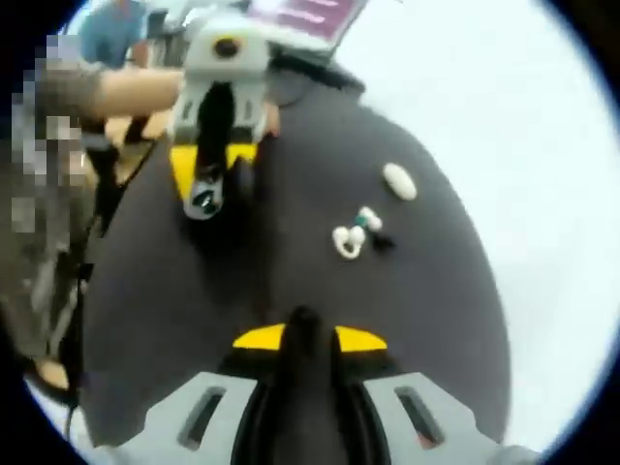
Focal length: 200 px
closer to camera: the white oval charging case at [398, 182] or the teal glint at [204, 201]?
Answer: It's the teal glint.
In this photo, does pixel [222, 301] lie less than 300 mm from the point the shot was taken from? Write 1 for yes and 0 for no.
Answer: 1
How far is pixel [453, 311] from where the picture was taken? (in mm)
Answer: 205 mm from the camera.
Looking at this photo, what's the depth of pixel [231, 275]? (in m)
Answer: Estimated at 0.124 m.
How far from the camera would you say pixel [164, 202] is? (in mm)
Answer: I'd say 126 mm.
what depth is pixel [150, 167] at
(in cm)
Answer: It's 13.4 cm away.
